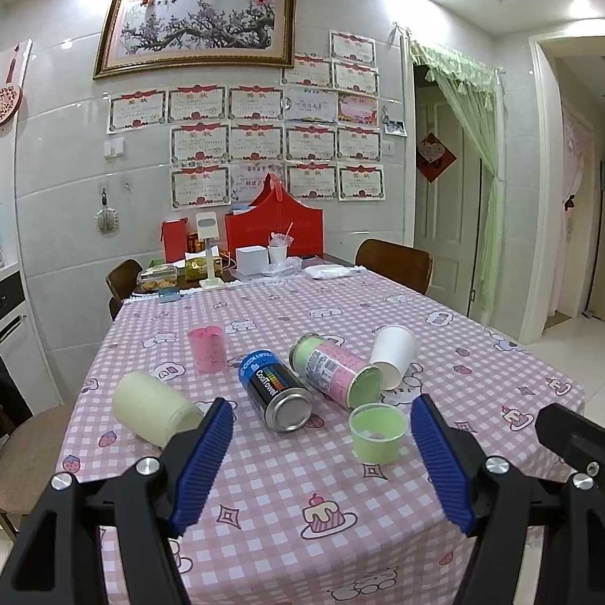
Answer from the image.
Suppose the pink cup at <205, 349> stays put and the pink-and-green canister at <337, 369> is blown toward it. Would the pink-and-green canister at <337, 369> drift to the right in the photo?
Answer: no
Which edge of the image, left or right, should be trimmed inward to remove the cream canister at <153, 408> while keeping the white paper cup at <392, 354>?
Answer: left
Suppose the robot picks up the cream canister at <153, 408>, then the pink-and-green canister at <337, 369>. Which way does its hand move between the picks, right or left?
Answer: right
